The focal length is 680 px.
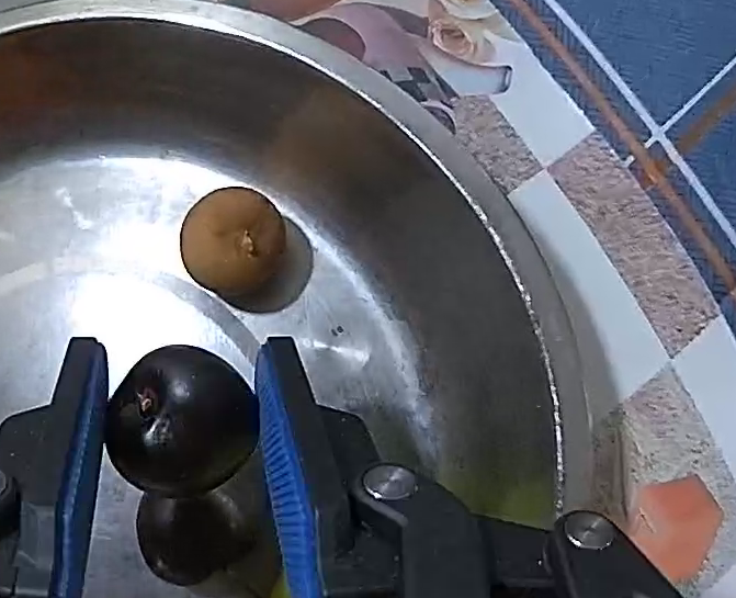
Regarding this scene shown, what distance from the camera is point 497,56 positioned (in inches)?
7.16

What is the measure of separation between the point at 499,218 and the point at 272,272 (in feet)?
0.18

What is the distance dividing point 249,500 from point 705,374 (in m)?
0.12

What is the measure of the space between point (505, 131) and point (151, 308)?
0.10m

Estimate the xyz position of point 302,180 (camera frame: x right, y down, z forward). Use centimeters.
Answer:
(-1.6, -2.9, 16.5)

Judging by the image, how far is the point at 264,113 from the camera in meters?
0.16

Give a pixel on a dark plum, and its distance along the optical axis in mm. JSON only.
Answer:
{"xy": [183, 419], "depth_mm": 112}

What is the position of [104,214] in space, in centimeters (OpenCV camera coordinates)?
(-7.0, -2.2, 16.9)

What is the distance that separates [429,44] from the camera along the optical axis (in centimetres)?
18.2

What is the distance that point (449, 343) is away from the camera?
156 mm

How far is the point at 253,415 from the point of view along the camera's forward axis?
12.3 centimetres

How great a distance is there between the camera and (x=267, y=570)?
0.513ft

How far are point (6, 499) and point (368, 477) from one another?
4.6 cm

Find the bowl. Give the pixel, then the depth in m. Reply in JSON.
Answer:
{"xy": [134, 30], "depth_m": 0.148}

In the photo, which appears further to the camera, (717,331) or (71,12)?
(717,331)

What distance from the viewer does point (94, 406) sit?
0.10 meters

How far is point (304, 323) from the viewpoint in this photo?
16.7 centimetres

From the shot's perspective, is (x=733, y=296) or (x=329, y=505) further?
(x=733, y=296)

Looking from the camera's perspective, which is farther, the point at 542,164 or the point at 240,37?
the point at 542,164
